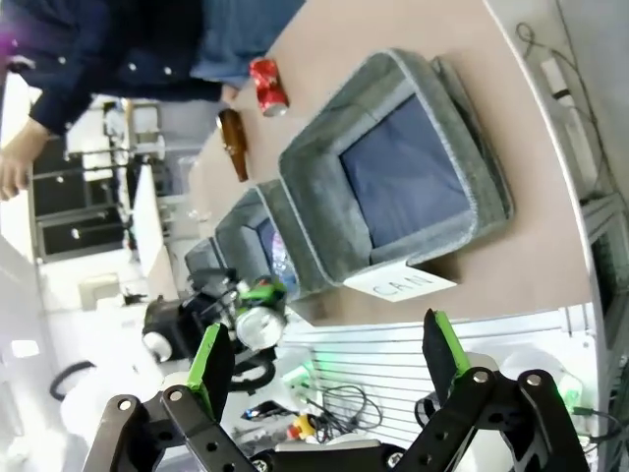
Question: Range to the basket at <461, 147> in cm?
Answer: Roughly 32.0 centimeters from the viewpoint.

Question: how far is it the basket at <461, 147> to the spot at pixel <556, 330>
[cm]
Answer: About 34.7 centimeters apart.

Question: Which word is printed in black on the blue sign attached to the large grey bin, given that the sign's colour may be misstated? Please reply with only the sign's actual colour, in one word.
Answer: White

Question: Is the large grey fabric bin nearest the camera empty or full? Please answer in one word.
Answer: Empty

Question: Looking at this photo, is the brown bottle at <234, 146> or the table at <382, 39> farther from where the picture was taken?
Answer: That would be the brown bottle.

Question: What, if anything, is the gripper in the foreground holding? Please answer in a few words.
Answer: Nothing; it is empty.

